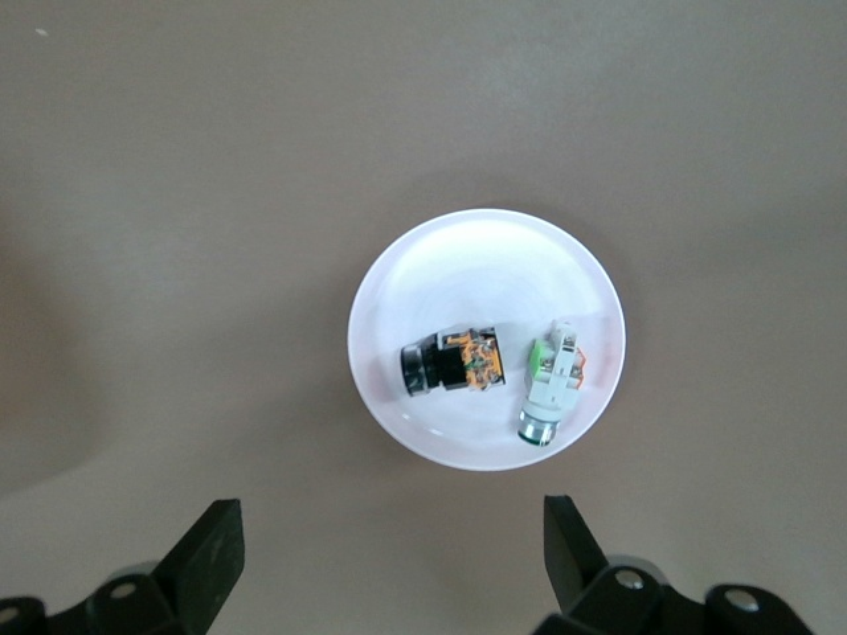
Query: Find the gripper-frame vertical offset from the pointing axis to the plate seen at (x=500, y=270). (in metres) Return JSON. Positive means up.
Result: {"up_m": 0.071}
Query: fingertips to the plate seen at (x=500, y=270), forward component along the approach axis only? (in metres) Return JSON.
Result: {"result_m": 0.187}
Query: The plate seen at (x=500, y=270) is to the right of the end effector, true? Return JSON.
Result: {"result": true}
